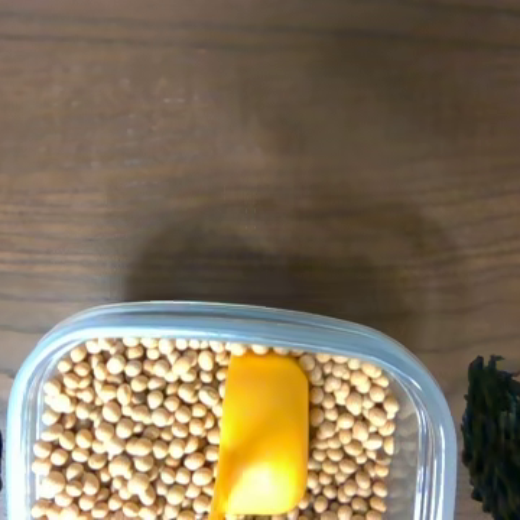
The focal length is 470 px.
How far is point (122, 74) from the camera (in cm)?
23.0
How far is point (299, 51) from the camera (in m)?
0.220
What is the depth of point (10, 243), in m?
0.243
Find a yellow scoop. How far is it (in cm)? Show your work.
Position in the image: (259, 486)
Endpoints: (221, 434), (307, 444)
Apparent size = √((307 − 221)² + (444 − 434)²) = 87 px
Real size ≈ 3.2 cm
Distance = focal length × real size / apparent size = 470 × 3.2 / 87 = 17.3 cm
